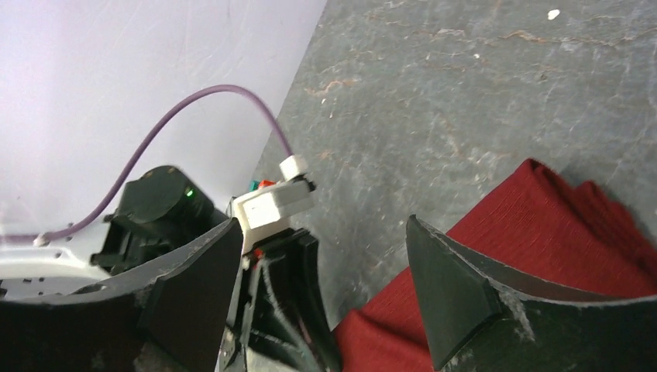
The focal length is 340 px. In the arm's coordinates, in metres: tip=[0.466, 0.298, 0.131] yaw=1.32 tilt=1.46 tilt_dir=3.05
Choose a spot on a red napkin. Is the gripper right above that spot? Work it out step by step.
Red napkin: pixel (551, 228)
Spot straight below the gripper: (488, 264)
Error right in the picture ≈ 0.045 m
Error up in the picture ≈ 0.007 m
Picture right, in the arm's axes = (cos(yaw), sin(yaw)) = (cos(1.32), sin(1.32)) = (0.248, 0.969)
Picture up, in the arm's axes = (-sin(yaw), cos(yaw)) = (-0.969, 0.248)
Move = error right · picture right + error up · picture up = 0.045 · (0.248, 0.969) + 0.007 · (-0.969, 0.248) = (0.004, 0.045) m
Target = tip + move = (0.466, 0.298) + (0.004, 0.045) = (0.470, 0.343) m
Length of the move = √(0.004² + 0.045²) = 0.045 m
Lined up (within 0.02 m)? 0.045 ≥ 0.02, so no
